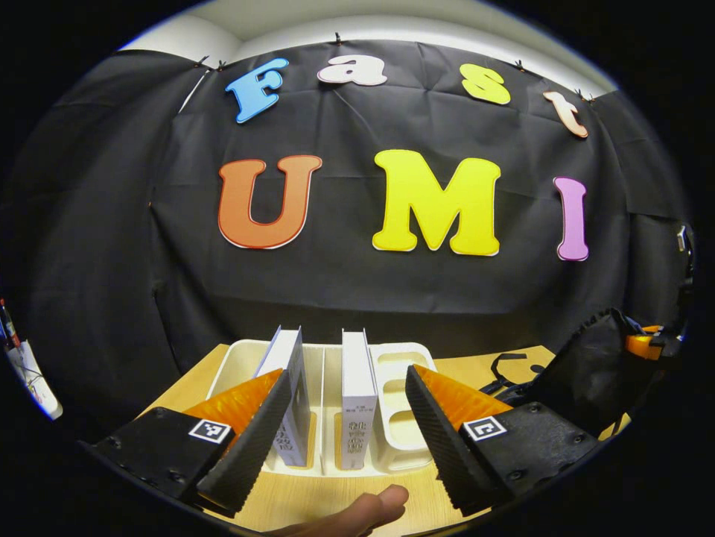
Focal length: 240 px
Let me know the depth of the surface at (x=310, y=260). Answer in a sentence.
The distance from the camera to the surface at (x=310, y=260) is 57 cm.
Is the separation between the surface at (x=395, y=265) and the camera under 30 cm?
No
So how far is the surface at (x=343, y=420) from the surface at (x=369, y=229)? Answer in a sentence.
The vector from the surface at (x=343, y=420) to the surface at (x=369, y=229) has a length of 47 cm.
